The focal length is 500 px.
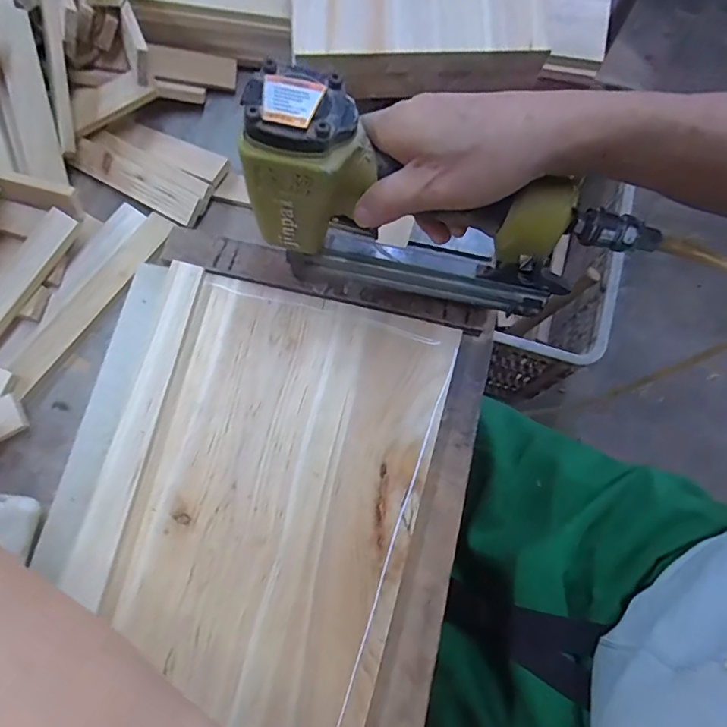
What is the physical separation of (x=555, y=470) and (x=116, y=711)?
15.77 inches

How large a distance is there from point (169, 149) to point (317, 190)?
24.9cm

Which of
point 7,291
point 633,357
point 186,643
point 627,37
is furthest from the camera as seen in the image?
point 627,37

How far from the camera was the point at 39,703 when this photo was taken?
188 mm

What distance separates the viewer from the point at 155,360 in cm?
39.5

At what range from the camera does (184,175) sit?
1.457ft

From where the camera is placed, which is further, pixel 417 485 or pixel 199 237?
pixel 199 237

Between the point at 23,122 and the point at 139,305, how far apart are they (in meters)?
0.19

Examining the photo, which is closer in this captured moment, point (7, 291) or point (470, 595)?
point (7, 291)

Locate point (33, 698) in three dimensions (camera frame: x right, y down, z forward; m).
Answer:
(-0.124, 0.126, 0.188)

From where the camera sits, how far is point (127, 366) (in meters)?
0.39

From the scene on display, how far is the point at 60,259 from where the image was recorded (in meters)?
0.42

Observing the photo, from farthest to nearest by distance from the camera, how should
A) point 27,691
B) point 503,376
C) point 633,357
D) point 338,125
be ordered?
point 633,357, point 503,376, point 338,125, point 27,691

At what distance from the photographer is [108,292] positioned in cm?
42.5

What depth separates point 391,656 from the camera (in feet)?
1.14

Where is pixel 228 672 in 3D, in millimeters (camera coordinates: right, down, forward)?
(-89, 203, 328)

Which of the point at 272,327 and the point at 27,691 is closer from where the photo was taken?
the point at 27,691

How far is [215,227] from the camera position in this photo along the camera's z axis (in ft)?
1.45

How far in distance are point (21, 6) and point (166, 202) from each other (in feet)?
0.64

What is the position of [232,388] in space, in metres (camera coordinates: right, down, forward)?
(-0.104, 0.020, 0.396)

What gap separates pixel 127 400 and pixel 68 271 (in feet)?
0.43

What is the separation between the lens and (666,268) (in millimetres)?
1117

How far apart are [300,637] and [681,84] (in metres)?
1.86
